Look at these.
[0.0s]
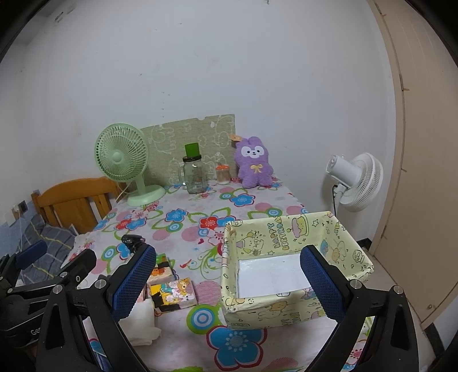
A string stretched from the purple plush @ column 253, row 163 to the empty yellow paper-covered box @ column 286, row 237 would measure 41.1cm.
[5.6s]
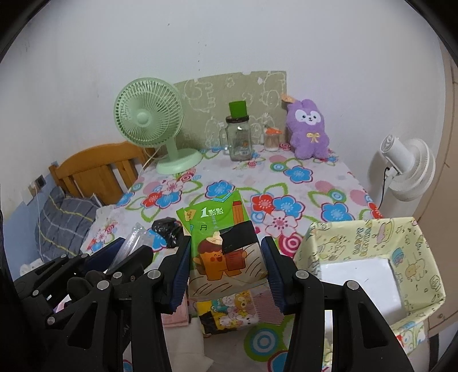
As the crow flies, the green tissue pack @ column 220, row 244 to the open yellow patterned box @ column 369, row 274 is 26.9cm.
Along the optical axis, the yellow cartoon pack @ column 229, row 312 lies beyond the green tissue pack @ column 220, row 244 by 8.4cm.
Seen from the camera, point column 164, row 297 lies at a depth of 6.6cm.
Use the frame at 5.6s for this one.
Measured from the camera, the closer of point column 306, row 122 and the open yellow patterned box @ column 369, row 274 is the open yellow patterned box @ column 369, row 274.
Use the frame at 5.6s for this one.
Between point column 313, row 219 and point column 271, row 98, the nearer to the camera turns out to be point column 313, row 219.
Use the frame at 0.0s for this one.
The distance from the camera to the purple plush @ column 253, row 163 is 66.2cm.
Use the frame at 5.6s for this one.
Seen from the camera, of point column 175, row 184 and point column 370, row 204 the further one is point column 175, row 184.
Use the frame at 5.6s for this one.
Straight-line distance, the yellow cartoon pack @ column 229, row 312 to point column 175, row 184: 40.2cm.
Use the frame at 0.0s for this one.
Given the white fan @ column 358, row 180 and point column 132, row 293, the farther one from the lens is the white fan @ column 358, row 180.
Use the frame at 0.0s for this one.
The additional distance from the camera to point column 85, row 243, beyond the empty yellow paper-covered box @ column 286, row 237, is 11.2cm.
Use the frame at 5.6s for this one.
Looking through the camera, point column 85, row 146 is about 71.4cm away.
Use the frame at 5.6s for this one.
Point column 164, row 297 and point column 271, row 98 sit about 66.1cm from each other.
